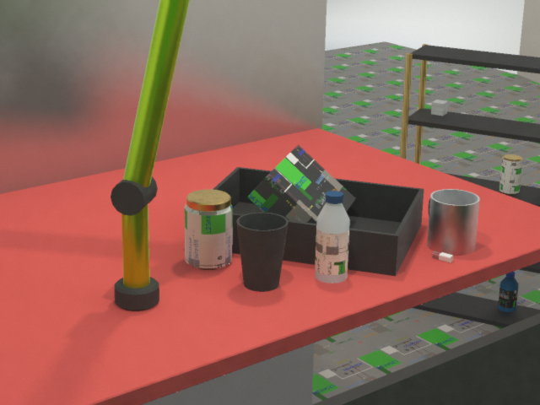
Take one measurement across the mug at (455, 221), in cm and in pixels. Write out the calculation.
True size ≈ 8.6 cm
Endpoints: (429, 219), (477, 224)
Size in pixels = √((477 − 429)² + (224 − 219)²) = 48 px
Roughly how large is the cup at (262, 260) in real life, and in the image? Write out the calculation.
True size ≈ 13.4 cm
Endpoints: (262, 213), (262, 291)
Size in pixels = 291 − 213 = 78 px
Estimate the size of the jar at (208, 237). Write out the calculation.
True size ≈ 14.0 cm
Endpoints: (208, 189), (208, 269)
Size in pixels = 269 − 189 = 80 px
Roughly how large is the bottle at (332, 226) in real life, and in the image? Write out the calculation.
True size ≈ 15.8 cm
Endpoints: (330, 283), (334, 191)
Size in pixels = √((334 − 330)² + (283 − 191)²) = 92 px
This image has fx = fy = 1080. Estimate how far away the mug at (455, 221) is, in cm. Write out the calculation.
Distance from the camera = focal length × true size / size in pixels = 1080 × 8.6 / 48 = 193.5 cm
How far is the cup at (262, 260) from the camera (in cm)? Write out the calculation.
Distance from the camera = focal length × true size / size in pixels = 1080 × 13.4 / 78 = 185.5 cm
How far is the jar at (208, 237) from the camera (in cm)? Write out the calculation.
Distance from the camera = focal length × true size / size in pixels = 1080 × 14.0 / 80 = 189.0 cm
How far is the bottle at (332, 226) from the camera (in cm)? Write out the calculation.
Distance from the camera = focal length × true size / size in pixels = 1080 × 15.8 / 92 = 185.5 cm
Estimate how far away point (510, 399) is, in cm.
144.4
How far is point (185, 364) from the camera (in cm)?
155.7
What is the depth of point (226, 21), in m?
2.452
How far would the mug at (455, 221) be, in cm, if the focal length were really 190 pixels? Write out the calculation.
Distance from the camera = focal length × true size / size in pixels = 190 × 8.6 / 48 = 34.0 cm
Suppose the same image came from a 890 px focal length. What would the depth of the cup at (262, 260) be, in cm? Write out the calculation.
Distance from the camera = focal length × true size / size in pixels = 890 × 13.4 / 78 = 152.9 cm
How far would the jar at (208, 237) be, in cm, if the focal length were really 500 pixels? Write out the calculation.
Distance from the camera = focal length × true size / size in pixels = 500 × 14.0 / 80 = 87.5 cm
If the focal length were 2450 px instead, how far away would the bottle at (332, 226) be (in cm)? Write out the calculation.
Distance from the camera = focal length × true size / size in pixels = 2450 × 15.8 / 92 = 420.8 cm
